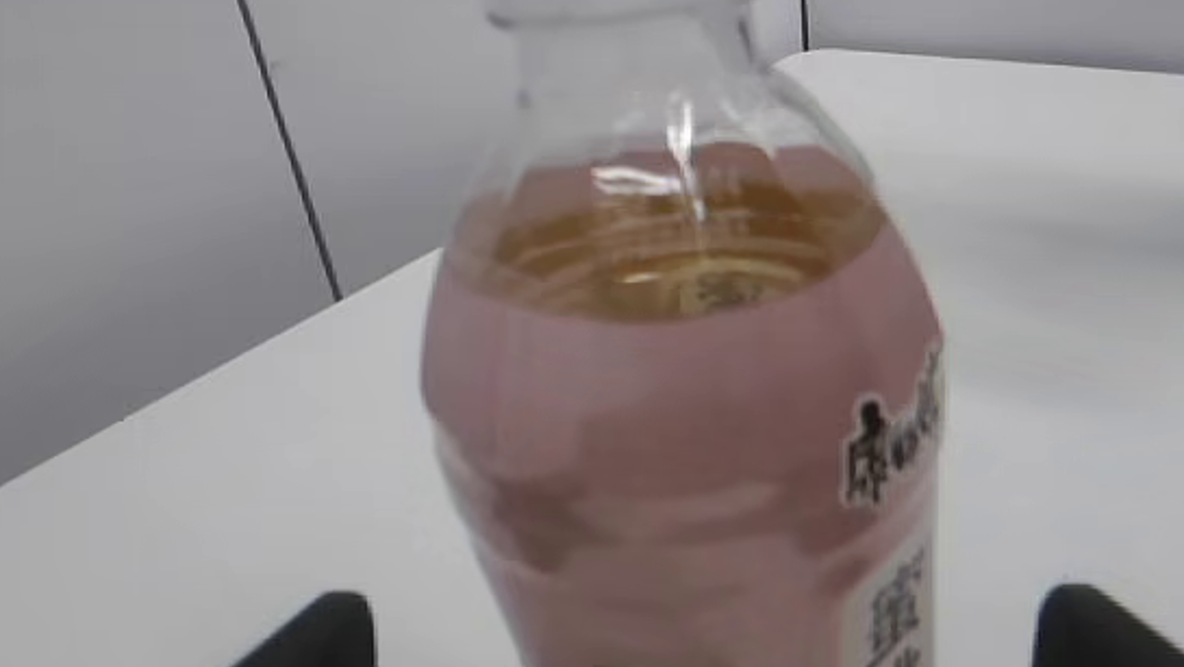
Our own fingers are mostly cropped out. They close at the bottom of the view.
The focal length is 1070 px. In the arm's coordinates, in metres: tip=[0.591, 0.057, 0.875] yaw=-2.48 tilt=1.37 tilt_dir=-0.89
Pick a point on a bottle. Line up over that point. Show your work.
Bottle: pixel (681, 518)
Where the gripper would land: (703, 665)
Error right in the image ≈ -0.002 m
Error up in the image ≈ -0.001 m
Image right, in the arm's axes = (cos(yaw), sin(yaw)) = (cos(-2.48), sin(-2.48)) = (-0.789, -0.614)
Image up, in the arm's axes = (-sin(yaw), cos(yaw)) = (0.614, -0.789)
Move = error right · image right + error up · image up = -0.002 · (-0.789, -0.614) + (-0.001) · (0.614, -0.789) = (0.001, 0.002) m
New position = tip + move = (0.591, 0.057) + (0.001, 0.002) = (0.592, 0.059) m
Length of the move = √(0.001² + 0.002²) = 0.002 m
Lined up before moving (within 0.02 m)? 0.002 < 0.02, so yes
